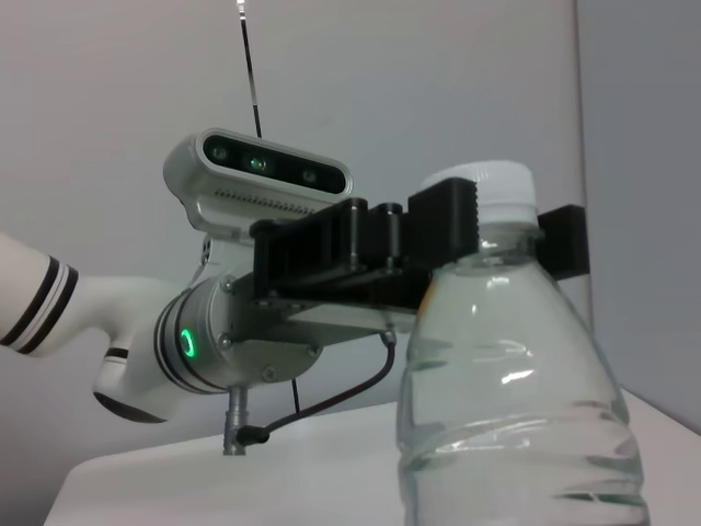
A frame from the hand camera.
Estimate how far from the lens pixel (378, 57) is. approximately 0.709 m
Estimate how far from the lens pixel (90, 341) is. approximately 0.703 m
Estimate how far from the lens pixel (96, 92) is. approximately 0.667 m
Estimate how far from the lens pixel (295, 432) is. approximately 0.711 m
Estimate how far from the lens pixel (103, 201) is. approximately 0.686 m
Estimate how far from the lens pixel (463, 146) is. approximately 0.739 m
